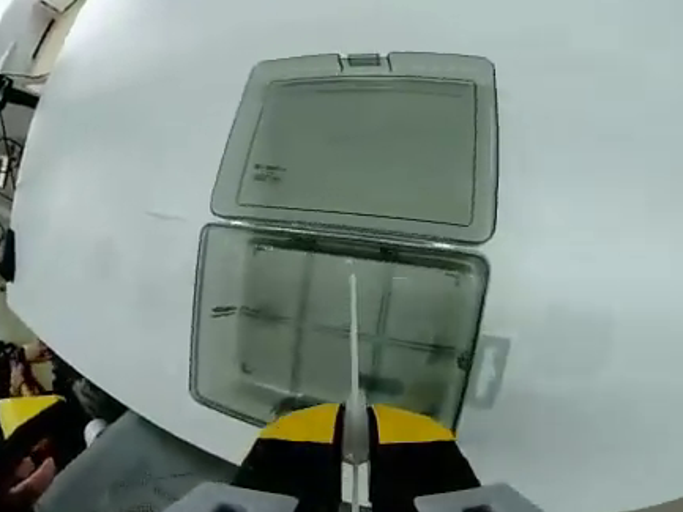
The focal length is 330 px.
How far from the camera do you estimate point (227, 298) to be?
218mm

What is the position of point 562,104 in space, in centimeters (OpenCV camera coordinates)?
(15.0, -10.3, 17.2)

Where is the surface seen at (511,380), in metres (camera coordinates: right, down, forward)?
(0.106, 0.078, 0.178)

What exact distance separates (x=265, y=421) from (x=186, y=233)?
160mm

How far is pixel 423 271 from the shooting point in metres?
0.197

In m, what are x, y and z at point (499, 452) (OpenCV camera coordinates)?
(0.105, 0.132, 0.176)

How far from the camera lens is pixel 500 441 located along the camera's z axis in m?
0.176

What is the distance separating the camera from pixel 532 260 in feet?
0.585

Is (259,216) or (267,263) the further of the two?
(267,263)

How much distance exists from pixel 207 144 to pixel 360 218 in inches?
6.19

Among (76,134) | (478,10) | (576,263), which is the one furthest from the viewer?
(76,134)

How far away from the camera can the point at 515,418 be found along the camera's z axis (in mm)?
175

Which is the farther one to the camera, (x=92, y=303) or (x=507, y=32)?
(x=92, y=303)

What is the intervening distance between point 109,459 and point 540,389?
14.54 inches

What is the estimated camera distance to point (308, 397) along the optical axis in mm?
214

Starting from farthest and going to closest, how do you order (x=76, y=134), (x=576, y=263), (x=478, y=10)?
(x=76, y=134) → (x=478, y=10) → (x=576, y=263)

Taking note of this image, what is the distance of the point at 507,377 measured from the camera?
179 millimetres

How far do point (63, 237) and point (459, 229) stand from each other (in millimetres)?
451

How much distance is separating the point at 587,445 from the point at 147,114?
0.481 meters

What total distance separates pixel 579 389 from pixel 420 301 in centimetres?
12.7

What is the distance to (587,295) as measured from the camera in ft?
0.544

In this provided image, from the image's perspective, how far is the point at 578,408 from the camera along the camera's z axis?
0.162 metres
